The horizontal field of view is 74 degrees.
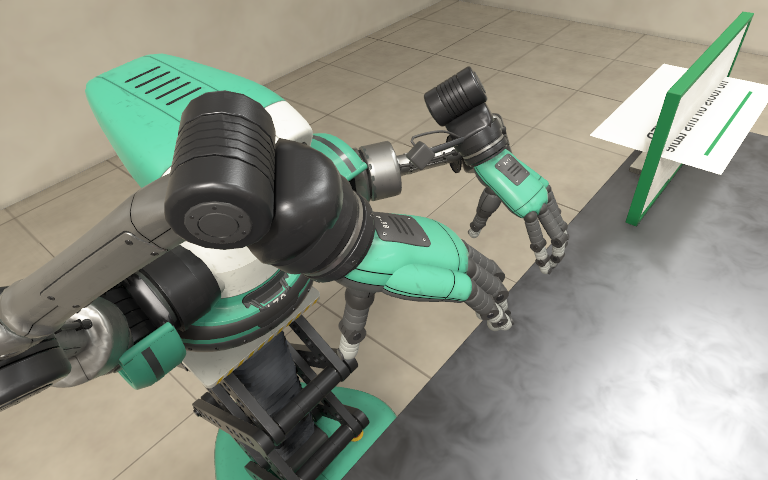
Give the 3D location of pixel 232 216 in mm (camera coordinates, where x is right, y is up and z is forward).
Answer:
(-69, 11, 233)

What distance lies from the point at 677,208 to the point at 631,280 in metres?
0.270

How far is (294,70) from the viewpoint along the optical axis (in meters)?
4.011

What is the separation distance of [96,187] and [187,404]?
171.6 centimetres

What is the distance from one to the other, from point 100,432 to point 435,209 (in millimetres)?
1700

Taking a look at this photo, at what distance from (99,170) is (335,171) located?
3.304 metres

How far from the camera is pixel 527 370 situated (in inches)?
32.98

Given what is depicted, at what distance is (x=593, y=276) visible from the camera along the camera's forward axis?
98.3 cm

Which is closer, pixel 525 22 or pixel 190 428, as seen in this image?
pixel 190 428

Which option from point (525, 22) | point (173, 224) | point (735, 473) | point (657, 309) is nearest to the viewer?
point (173, 224)

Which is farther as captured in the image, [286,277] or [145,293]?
[286,277]

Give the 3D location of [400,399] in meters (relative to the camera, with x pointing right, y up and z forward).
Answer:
(0.058, -0.562, 1.794)

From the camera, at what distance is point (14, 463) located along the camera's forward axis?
171.3 centimetres

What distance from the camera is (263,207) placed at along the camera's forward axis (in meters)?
0.235

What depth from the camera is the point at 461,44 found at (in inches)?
164.42

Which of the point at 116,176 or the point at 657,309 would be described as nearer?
the point at 657,309

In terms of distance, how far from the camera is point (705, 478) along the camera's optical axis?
693 millimetres

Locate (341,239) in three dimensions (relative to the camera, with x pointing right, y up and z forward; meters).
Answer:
(-0.023, 0.000, 0.279)

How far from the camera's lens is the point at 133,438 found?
175.2 centimetres

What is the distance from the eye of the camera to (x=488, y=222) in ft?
8.128

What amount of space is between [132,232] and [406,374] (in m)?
1.688

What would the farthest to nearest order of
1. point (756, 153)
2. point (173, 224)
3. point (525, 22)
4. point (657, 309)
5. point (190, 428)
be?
1. point (525, 22)
2. point (190, 428)
3. point (756, 153)
4. point (657, 309)
5. point (173, 224)

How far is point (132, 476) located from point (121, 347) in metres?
1.297
